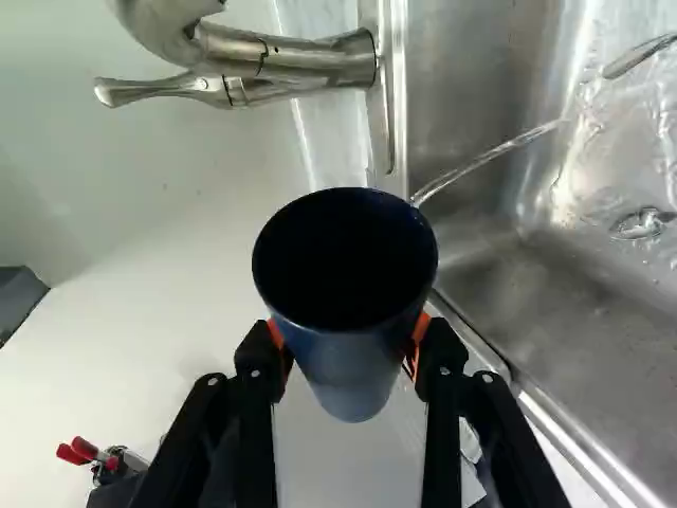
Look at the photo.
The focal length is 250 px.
- What's the camera's distance to point 193,342 in millimetres?
= 516
- What's the camera's distance to point 202,432 in millimetres?
= 101
- What's the camera's distance to point 111,355 in millimetres?
= 464
